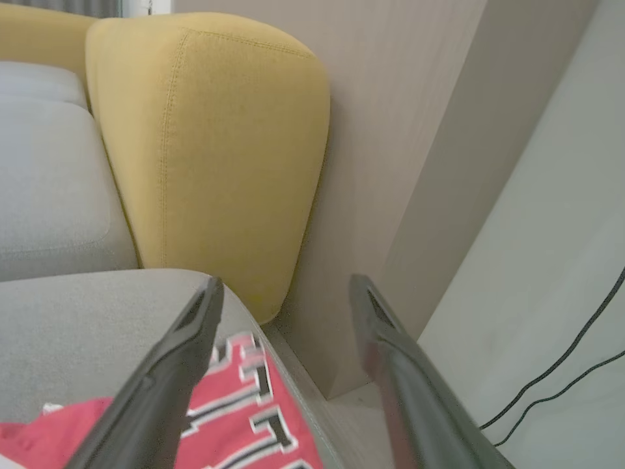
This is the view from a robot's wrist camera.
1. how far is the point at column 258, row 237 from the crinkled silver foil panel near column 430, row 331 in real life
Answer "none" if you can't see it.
none
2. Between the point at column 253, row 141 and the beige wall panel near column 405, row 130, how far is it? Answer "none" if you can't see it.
21.9 cm.
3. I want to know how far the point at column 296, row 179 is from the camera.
57.4 cm.
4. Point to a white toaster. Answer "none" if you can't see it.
none
